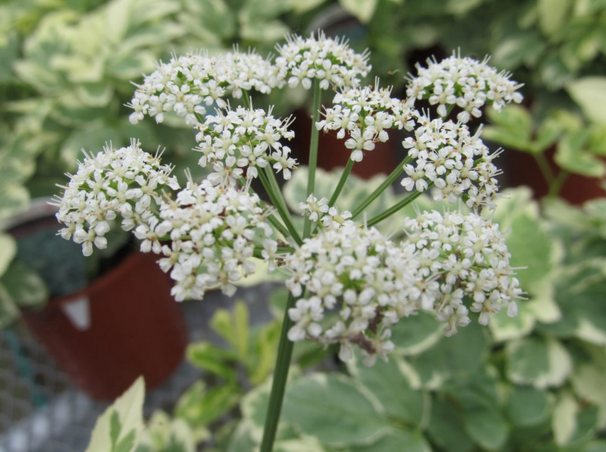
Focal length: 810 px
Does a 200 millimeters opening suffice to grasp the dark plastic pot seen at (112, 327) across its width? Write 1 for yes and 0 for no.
1
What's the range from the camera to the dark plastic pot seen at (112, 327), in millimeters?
About 525 millimeters.
